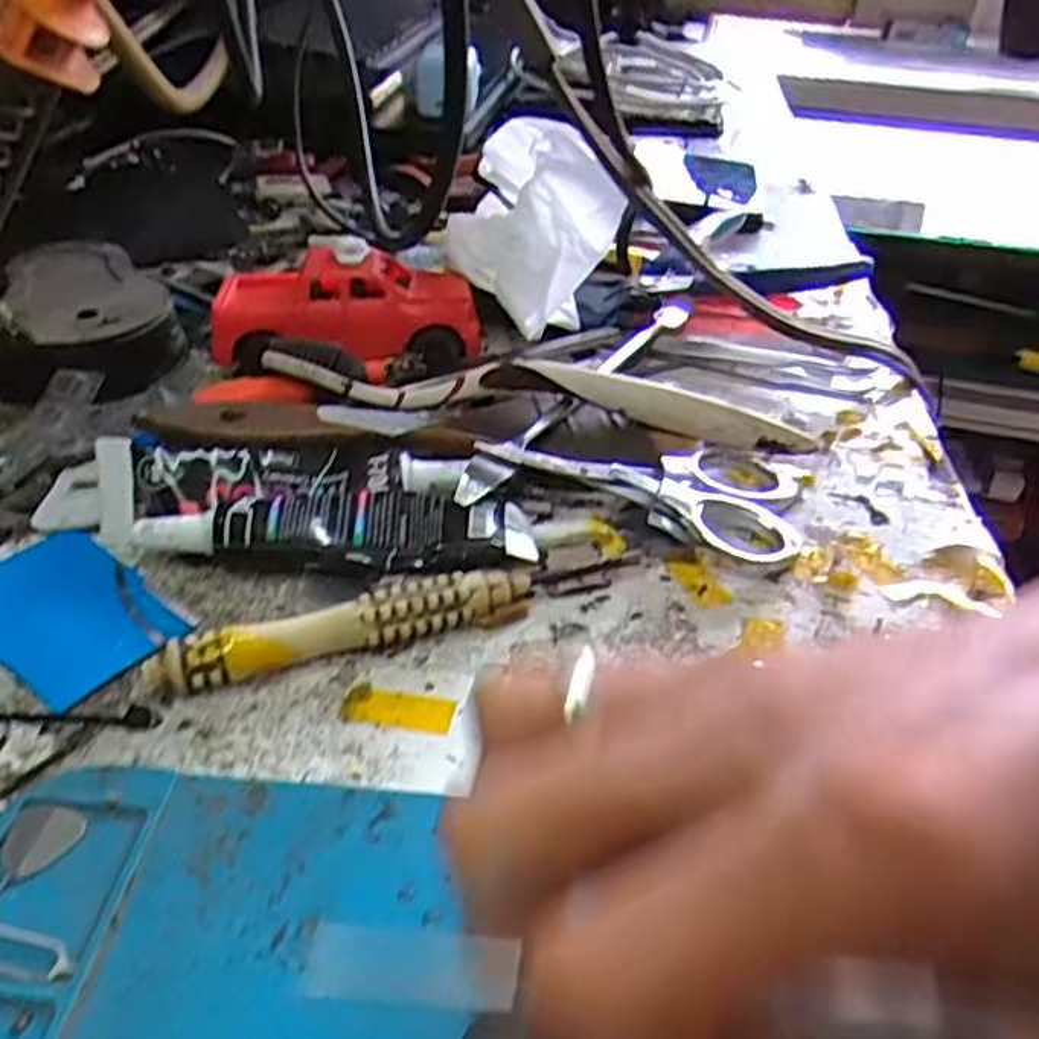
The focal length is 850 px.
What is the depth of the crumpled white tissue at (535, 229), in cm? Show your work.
Endpoints: (576, 130), (500, 307)
True size ≈ 7.4 cm
Apparent size = √((576 - 500)² + (307 - 130)²) = 193 px
Depth = focal length · true size / apparent size = 850 · 7.4 / 193 = 32.6 cm
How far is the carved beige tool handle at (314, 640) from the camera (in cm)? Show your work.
Endpoints: (141, 673), (531, 580)
True size ≈ 9.9 cm
Apparent size = √((531 - 141)² + (673 - 580)²) = 401 px
Depth = focal length · true size / apparent size = 850 · 9.9 / 401 = 21.0 cm
